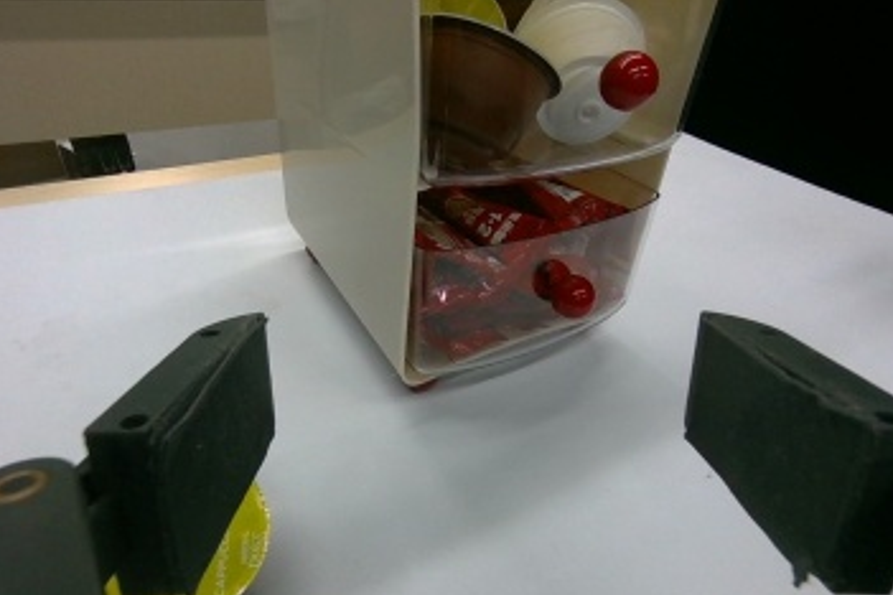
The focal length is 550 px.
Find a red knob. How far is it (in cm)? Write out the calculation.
Location: (629, 72)
Edge pixels: (614, 57), (642, 99)
Apparent size = √((642 - 614)² + (99 - 57)²) = 50 px
Physical size ≈ 1.5 cm
Depth = focal length · physical size / apparent size = 550 · 1.5 / 50 = 16.5 cm
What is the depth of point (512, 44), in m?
0.162
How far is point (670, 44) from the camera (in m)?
0.199
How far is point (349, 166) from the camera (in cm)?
22.0
